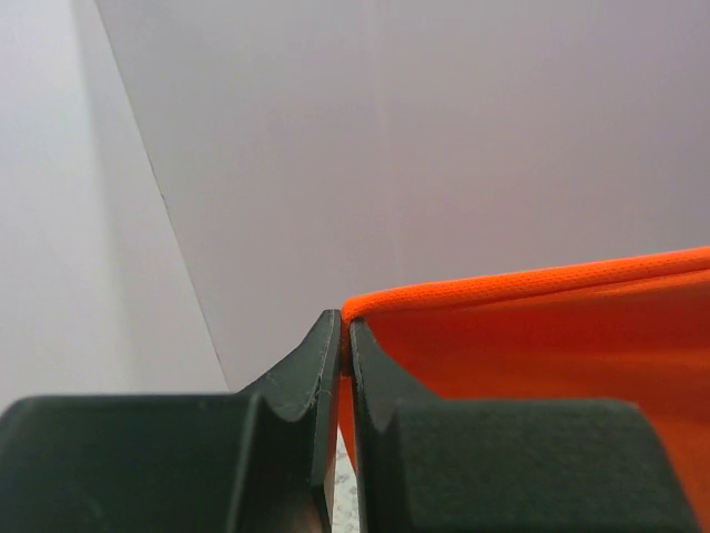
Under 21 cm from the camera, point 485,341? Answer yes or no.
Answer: yes
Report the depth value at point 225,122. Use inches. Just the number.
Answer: 27.5
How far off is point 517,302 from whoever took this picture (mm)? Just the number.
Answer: 130
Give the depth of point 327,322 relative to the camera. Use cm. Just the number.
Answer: 13.1
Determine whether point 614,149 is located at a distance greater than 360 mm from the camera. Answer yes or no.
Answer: yes
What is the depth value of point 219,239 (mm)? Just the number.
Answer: 777
